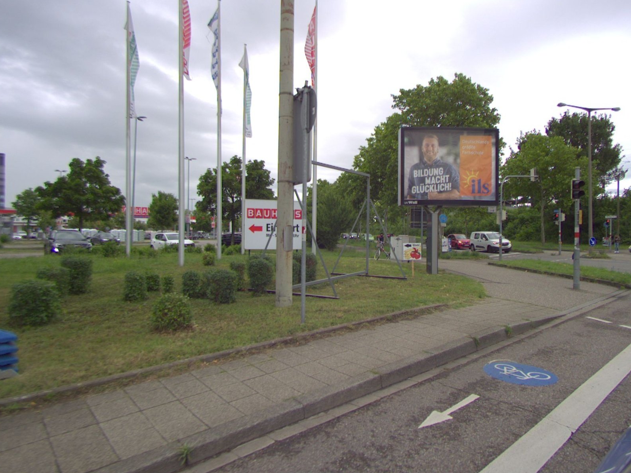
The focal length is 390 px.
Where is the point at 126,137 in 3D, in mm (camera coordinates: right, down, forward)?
(-8845, -4455, 18614)

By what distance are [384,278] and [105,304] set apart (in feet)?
23.1

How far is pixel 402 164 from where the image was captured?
14.5 metres

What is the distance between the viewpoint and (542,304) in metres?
8.49

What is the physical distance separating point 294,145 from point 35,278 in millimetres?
4799

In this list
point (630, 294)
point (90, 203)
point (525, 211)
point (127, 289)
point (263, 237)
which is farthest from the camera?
point (525, 211)

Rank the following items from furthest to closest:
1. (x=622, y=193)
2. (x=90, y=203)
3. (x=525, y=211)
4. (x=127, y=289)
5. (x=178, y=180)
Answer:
(x=525, y=211) → (x=622, y=193) → (x=90, y=203) → (x=178, y=180) → (x=127, y=289)

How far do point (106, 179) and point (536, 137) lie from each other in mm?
45164

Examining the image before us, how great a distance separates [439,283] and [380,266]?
3666 millimetres

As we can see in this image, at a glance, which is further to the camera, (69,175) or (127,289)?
(69,175)

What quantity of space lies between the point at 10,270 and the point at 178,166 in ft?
18.5

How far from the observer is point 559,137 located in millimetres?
42599

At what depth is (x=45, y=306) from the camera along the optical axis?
6.29 meters

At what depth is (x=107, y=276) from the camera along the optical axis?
1074 centimetres

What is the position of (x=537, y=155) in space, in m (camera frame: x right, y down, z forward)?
(24.48, -8.58, 42.55)

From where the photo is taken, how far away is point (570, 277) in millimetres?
13906

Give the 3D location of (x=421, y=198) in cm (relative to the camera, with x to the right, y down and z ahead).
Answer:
(389, -135, 1432)

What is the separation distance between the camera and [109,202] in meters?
35.3

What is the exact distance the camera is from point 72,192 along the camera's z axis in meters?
37.2

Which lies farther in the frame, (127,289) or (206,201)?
(206,201)

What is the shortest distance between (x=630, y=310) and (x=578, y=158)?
41.2 meters

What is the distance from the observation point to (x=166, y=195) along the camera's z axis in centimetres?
5836

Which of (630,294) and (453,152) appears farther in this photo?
(453,152)
